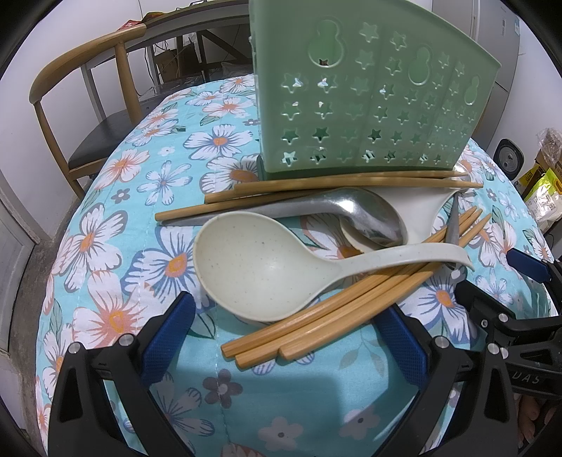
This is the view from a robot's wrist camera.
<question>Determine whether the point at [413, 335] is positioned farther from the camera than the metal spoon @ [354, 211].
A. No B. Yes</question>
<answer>A.</answer>
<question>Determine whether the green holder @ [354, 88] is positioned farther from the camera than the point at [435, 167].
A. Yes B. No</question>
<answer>B.</answer>
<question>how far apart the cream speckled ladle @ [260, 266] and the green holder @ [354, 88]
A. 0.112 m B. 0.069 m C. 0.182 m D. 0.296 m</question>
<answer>A.</answer>
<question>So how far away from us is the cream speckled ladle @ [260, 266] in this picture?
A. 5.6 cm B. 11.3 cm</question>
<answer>B.</answer>
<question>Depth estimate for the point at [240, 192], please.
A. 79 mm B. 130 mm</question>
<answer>B.</answer>
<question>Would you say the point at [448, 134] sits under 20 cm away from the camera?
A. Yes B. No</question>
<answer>A.</answer>
